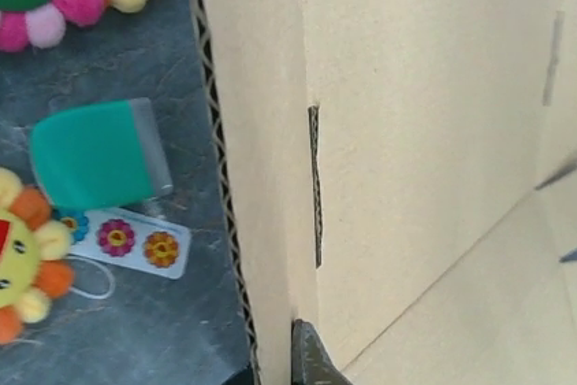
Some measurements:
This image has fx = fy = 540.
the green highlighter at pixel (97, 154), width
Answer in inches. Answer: 2.1 inches wide.
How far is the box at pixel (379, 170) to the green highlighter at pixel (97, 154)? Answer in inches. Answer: Looks like 4.5 inches.
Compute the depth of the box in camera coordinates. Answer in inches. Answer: Maybe 8.3 inches.
